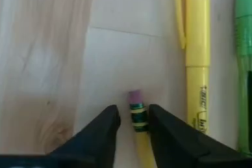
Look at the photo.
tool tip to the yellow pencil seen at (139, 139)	0.6 in
